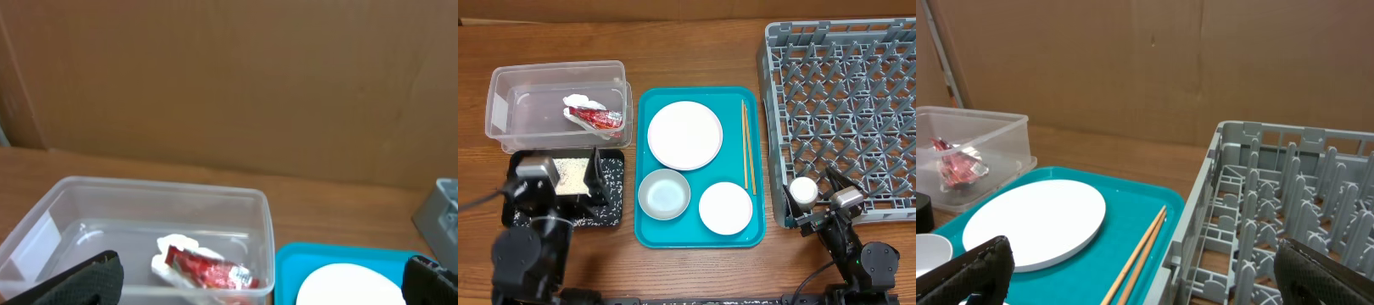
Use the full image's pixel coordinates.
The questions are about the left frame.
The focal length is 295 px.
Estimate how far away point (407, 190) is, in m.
0.74
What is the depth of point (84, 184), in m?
0.44
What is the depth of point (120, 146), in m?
0.68
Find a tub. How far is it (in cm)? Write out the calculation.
Pixel: (28, 244)
Edge pixels: (2, 244), (274, 263)
Span in the image = √((274 - 2)² + (263 - 244)²) = 273 px
Real span ≈ 31.6 cm
Distance from the camera = focal length · real span / span in the image = 295 · 31.6 / 273 = 34.1 cm
